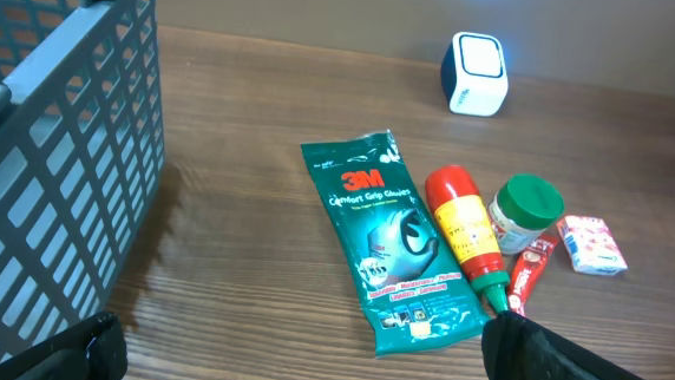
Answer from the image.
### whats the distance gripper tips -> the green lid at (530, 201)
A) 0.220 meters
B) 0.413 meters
B

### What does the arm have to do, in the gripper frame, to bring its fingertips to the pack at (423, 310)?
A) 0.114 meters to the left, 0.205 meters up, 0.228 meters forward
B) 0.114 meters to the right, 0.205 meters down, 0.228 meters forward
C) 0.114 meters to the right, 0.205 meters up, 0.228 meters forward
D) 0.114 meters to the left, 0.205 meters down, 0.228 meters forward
B

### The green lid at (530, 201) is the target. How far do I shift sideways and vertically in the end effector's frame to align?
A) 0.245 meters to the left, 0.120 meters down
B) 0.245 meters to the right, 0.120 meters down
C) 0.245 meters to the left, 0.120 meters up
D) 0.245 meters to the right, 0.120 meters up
B

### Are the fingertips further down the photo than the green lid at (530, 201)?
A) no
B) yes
B

